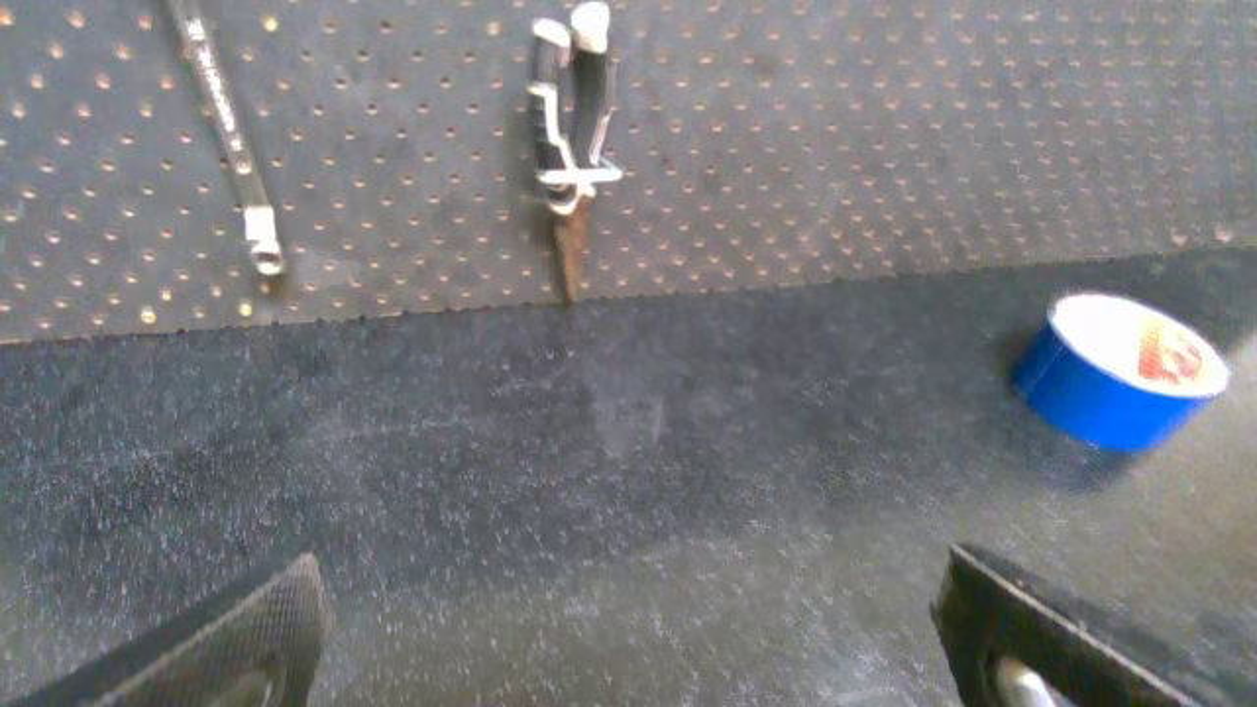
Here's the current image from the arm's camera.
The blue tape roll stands 5cm high.
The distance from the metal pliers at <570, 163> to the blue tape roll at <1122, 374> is 32cm.
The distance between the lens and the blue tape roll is 34cm.
